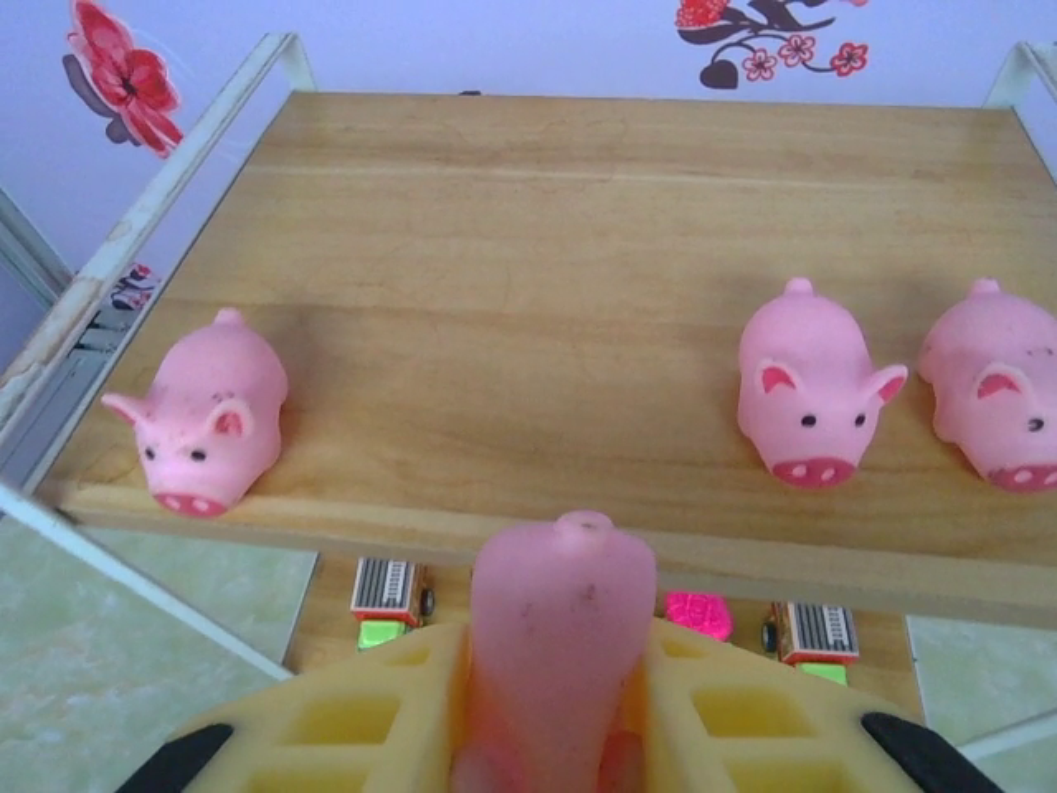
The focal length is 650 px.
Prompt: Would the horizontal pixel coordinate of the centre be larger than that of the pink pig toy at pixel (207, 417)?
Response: yes

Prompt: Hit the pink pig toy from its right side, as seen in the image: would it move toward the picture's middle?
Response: no

